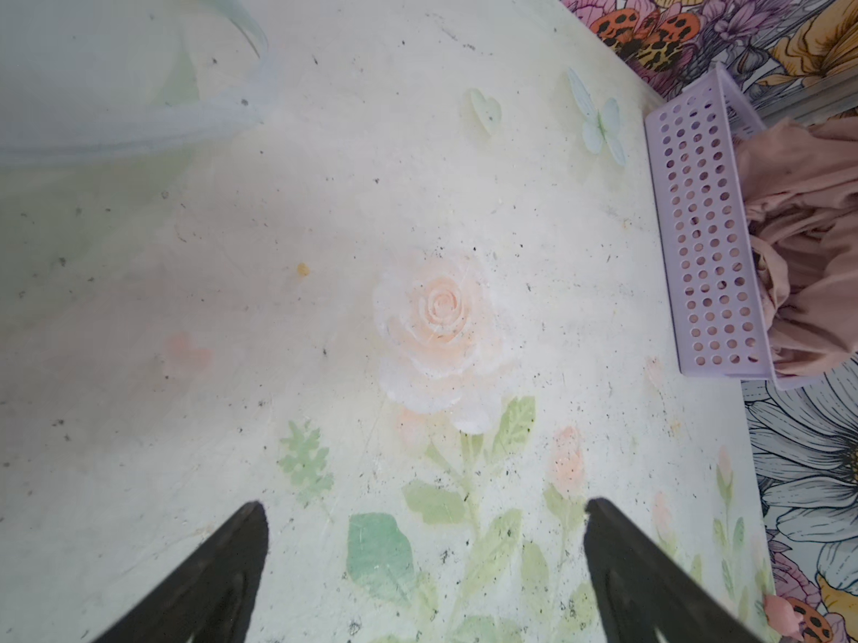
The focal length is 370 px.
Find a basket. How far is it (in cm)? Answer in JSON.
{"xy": [709, 262], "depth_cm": 39.9}
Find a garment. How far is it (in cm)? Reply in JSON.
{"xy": [854, 187], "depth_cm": 40.2}
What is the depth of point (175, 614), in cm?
6.3
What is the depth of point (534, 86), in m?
0.329
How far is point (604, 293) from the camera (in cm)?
34.8
